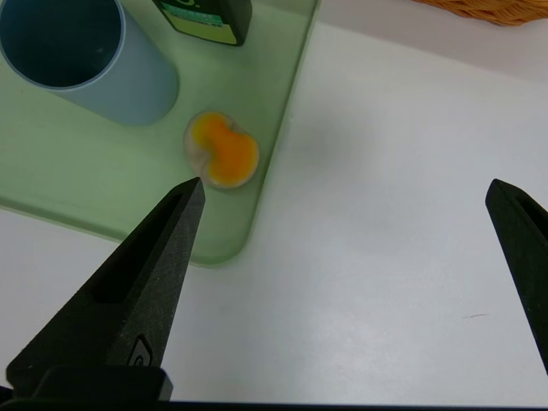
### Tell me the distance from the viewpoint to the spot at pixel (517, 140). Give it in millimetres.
Its depth is about 297 millimetres.

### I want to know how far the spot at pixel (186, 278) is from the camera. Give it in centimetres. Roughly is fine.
Around 32 centimetres.

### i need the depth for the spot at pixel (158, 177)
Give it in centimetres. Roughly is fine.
It's about 32 centimetres away.

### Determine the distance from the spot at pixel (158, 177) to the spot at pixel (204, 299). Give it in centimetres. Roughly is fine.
About 11 centimetres, straight-line.

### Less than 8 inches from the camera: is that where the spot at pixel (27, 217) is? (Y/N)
N

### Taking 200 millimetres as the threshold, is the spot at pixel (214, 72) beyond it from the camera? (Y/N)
Y

